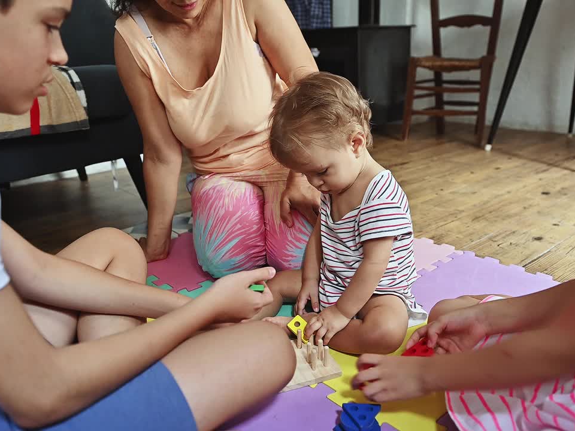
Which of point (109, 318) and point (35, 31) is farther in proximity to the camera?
point (109, 318)

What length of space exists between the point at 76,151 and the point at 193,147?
0.43 m

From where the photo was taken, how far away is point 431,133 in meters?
3.12

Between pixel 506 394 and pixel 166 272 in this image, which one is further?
pixel 166 272

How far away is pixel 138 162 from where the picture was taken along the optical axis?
175 centimetres

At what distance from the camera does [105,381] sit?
56 centimetres

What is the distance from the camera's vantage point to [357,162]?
3.10ft

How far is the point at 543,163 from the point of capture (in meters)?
2.29

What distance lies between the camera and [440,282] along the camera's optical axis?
1199 millimetres

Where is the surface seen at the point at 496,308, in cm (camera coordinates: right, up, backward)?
(30, -13, -76)

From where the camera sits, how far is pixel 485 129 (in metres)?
3.18

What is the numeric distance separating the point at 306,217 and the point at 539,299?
60cm

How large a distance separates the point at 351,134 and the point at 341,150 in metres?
0.03

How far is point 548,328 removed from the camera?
52cm

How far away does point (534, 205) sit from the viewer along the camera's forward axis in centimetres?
173

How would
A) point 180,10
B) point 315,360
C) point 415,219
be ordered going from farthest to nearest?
point 415,219 > point 180,10 > point 315,360

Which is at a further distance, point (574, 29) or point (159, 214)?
point (574, 29)

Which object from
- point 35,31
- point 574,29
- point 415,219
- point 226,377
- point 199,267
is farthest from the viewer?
point 574,29

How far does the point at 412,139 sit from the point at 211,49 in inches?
75.3

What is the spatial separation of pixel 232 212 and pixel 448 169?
1280 millimetres

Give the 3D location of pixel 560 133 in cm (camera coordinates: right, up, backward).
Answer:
(152, 46, -292)

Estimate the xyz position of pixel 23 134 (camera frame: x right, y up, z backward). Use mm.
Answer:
(-686, 211, -1402)

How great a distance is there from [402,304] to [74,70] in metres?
1.15
